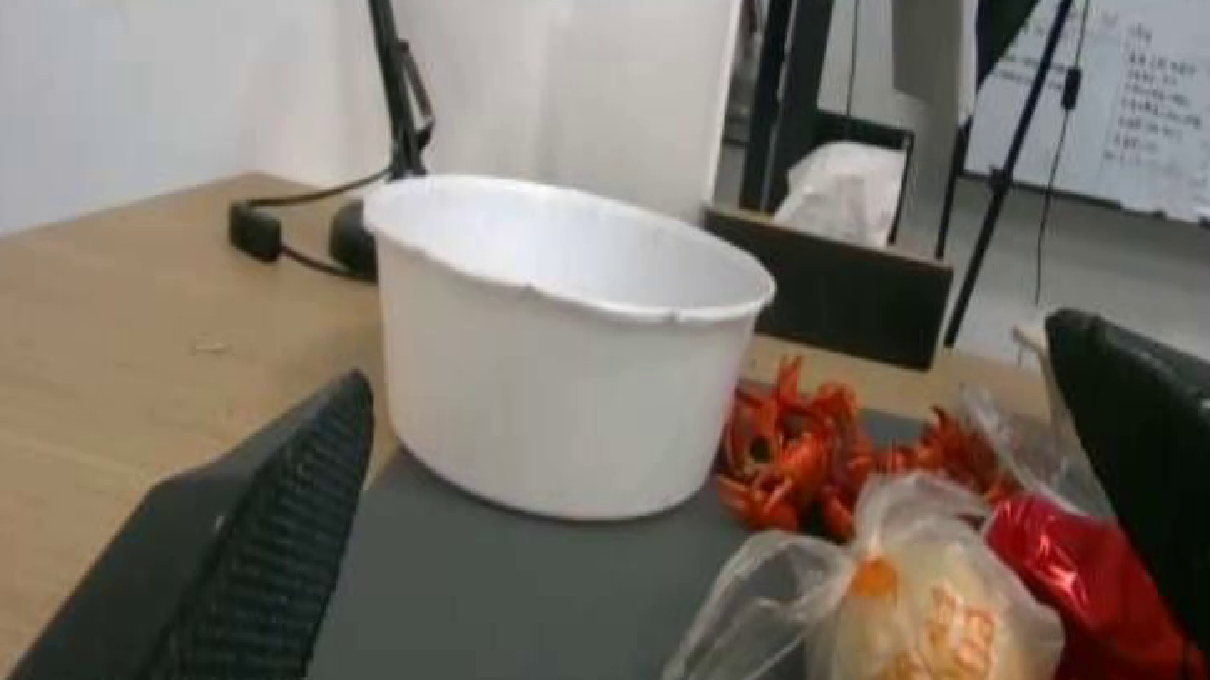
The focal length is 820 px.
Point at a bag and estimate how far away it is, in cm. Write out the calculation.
Location: (930, 645)
Endpoints: (716, 582), (1060, 647)
Size in pixels = √((1060 - 716)² + (647 - 582)²) = 350 px
Physical size ≈ 12.4 cm
Distance = focal length × physical size / size in pixels = 820 × 12.4 / 350 = 29.1 cm
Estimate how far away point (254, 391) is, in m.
0.438
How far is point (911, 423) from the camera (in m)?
0.606
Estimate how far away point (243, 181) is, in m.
0.829
